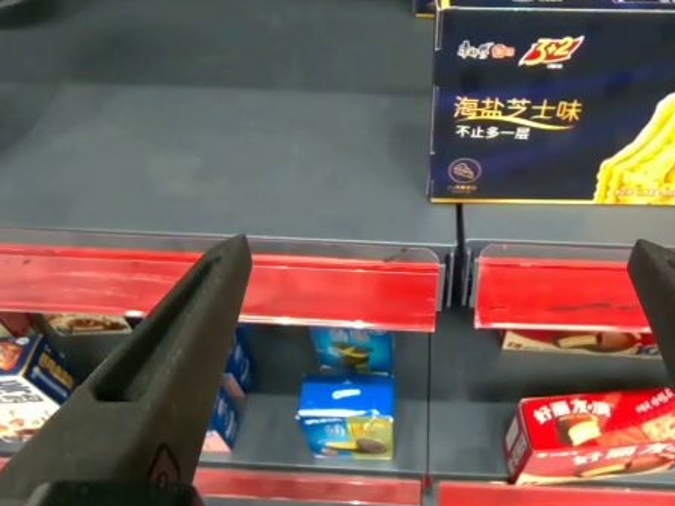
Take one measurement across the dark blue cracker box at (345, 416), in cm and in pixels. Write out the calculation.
Physical size ≈ 9.6 cm
Edges: (298, 416), (393, 416)
Apparent size = 393 - 298 = 95 px
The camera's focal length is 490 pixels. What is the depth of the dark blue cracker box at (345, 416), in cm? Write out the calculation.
Distance = focal length · physical size / apparent size = 490 · 9.6 / 95 = 49.5 cm
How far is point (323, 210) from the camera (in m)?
0.271
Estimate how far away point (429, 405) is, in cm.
62.0
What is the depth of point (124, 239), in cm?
26.2
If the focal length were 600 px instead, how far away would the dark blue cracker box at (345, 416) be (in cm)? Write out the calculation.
Distance = focal length · physical size / apparent size = 600 · 9.6 / 95 = 60.6 cm
